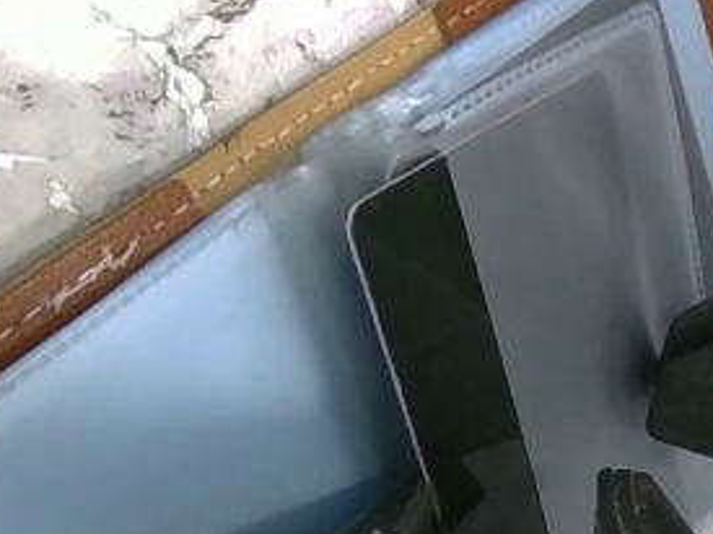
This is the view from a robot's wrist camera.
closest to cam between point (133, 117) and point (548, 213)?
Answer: point (133, 117)
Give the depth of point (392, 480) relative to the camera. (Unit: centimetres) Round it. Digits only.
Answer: 15
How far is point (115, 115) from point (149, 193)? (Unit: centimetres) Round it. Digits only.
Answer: 1
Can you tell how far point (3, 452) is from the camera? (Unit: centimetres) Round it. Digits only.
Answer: 12
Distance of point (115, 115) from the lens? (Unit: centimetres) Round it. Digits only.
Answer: 13
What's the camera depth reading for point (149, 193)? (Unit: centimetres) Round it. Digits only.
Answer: 13
